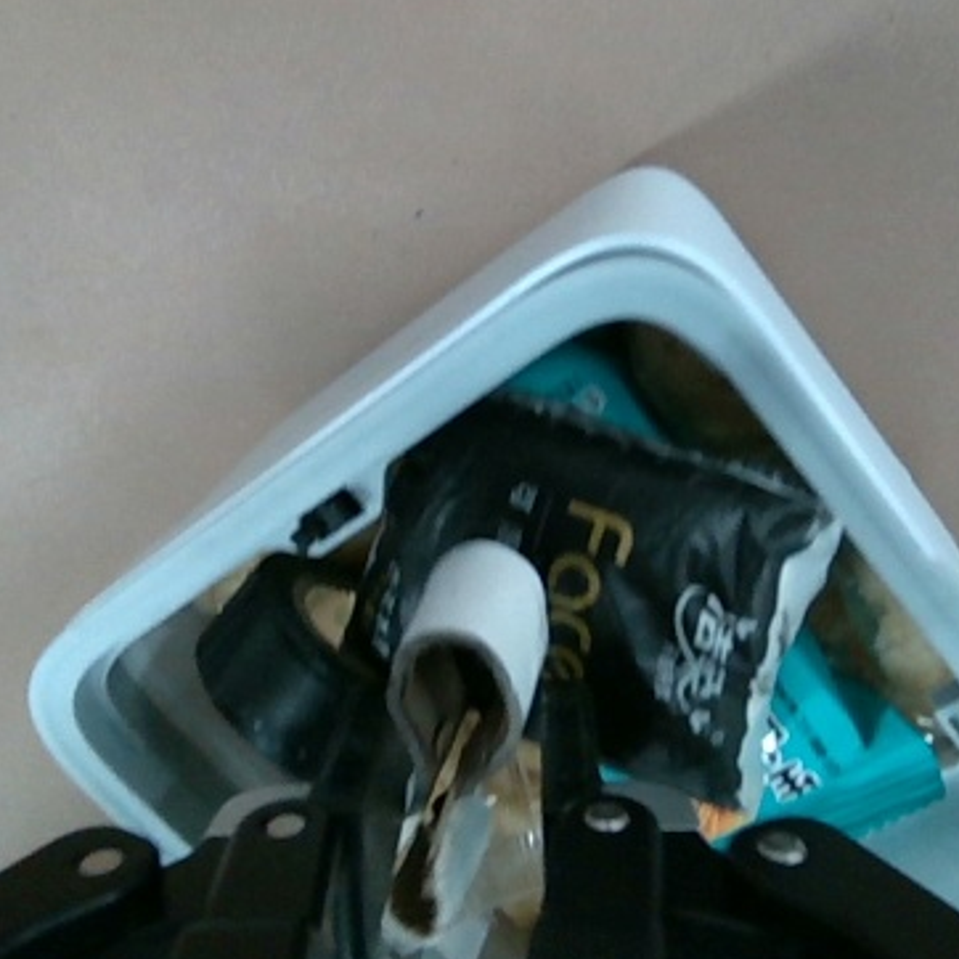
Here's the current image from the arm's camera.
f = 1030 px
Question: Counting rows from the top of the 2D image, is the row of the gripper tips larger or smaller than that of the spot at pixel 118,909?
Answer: smaller

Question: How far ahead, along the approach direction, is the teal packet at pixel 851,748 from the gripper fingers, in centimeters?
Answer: approximately 1.7 centimeters

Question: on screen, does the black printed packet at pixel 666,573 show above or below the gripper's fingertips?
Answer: above

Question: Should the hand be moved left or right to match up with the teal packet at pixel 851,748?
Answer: right

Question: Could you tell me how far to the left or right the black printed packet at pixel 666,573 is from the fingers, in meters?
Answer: 0.030 meters to the right

